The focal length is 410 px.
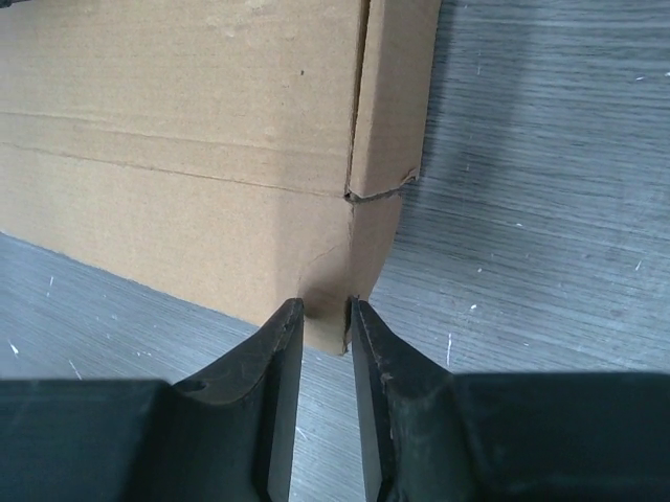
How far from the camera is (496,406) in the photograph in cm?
3.3

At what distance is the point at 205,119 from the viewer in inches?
5.66

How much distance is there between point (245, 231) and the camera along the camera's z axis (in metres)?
0.149

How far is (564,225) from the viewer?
15.7 cm

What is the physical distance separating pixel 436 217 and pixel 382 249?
0.098 ft

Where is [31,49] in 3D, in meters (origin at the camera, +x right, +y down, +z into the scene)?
(-0.131, -0.091, 0.180)

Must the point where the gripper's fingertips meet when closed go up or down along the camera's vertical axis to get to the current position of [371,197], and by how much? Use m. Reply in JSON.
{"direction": "up", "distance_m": 0.037}

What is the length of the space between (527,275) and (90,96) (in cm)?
19.5

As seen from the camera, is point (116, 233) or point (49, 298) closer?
point (116, 233)

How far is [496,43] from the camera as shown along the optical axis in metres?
0.152

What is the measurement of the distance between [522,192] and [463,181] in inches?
0.92

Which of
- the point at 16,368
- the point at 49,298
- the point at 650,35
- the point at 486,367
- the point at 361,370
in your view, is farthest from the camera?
the point at 16,368

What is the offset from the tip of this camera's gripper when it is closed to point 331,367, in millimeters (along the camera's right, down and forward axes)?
(3, 44, 78)

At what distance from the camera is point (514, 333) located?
176mm

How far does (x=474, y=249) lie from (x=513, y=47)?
0.078 metres

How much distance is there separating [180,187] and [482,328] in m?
0.141

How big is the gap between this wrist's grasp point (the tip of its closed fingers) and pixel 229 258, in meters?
0.040

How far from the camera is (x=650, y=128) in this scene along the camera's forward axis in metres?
0.138

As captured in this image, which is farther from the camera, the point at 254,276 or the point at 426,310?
the point at 426,310

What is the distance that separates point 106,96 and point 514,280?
0.602 feet

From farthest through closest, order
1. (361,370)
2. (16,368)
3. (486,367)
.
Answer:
(16,368)
(486,367)
(361,370)

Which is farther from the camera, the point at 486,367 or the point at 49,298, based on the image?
the point at 49,298

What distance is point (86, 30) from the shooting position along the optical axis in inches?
6.34

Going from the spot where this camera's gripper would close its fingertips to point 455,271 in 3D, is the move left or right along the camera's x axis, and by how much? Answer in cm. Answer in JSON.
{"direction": "right", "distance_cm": 5.8}

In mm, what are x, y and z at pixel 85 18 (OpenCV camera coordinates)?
(-96, -93, 160)

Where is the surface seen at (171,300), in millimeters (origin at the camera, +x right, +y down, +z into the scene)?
(-106, 30, 276)

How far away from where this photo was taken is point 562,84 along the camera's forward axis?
0.480ft
